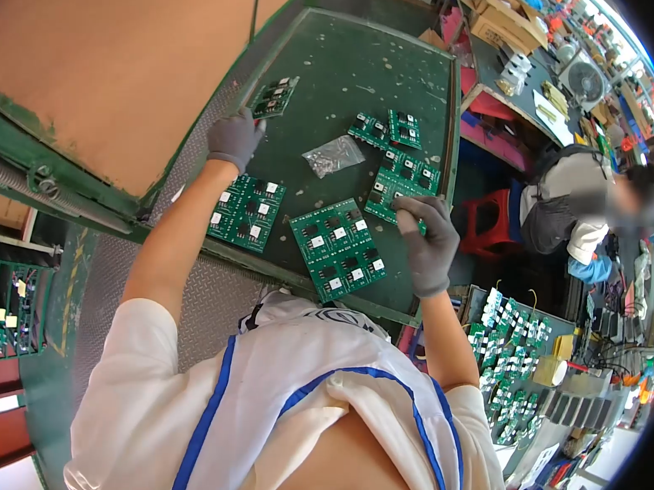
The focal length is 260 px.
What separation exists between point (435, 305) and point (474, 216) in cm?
133.0

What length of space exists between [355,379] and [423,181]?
16.76 inches

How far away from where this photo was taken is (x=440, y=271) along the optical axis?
304 mm

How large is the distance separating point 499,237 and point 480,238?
0.152 m

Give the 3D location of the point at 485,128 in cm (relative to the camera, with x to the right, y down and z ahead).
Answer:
(97.2, -67.8, 122.6)

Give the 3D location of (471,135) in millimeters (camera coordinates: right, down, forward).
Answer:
(878, -631, 1268)

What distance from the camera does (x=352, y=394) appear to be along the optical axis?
0.650 feet

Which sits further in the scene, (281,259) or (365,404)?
(281,259)

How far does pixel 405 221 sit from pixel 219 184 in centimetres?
26.9

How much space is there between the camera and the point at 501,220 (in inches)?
44.76

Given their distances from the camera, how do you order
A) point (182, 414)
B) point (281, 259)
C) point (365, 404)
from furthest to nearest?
1. point (281, 259)
2. point (365, 404)
3. point (182, 414)

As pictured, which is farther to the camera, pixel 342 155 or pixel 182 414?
pixel 342 155

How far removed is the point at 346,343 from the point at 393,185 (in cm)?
34.9

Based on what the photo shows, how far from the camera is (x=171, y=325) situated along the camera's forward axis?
230 mm

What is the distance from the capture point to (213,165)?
0.357 meters

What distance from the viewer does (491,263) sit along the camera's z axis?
121.6 centimetres

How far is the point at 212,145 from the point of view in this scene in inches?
14.58

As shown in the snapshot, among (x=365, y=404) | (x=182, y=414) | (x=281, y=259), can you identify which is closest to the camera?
(x=182, y=414)

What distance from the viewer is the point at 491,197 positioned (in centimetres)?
125.5

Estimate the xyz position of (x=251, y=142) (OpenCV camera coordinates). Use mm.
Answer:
(-121, -170, 390)

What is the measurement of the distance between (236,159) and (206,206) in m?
0.093

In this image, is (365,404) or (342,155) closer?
(365,404)

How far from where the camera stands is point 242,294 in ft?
1.432
